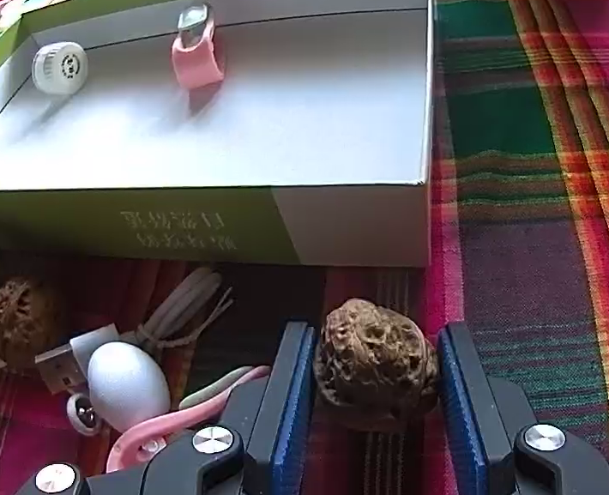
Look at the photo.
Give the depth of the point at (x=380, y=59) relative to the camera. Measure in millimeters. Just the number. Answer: 210
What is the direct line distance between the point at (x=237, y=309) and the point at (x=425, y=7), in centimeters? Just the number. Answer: 16.6
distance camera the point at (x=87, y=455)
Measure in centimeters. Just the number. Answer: 13.7
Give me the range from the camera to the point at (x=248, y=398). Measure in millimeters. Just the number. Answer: 96
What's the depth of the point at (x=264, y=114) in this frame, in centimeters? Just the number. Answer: 20.5
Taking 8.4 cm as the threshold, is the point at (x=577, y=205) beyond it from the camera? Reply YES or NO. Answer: YES.
